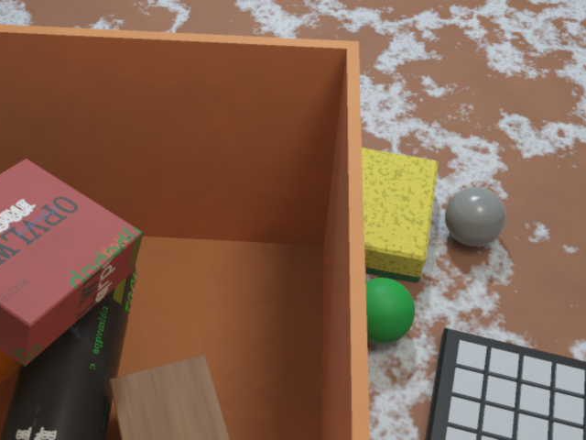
What is the depth value of the point at [31, 211]? (in cm)
37.7 centimeters

Camera-to-point at [578, 185] range? (in cm)
57.8 centimeters

If I'm looking through this camera, how far away is the ball at pixel [387, 310]? (in cm)
46.0 centimeters

Which one is farther, camera-wise: the point at [56, 346] or the box at pixel [18, 258]?
The point at [56, 346]

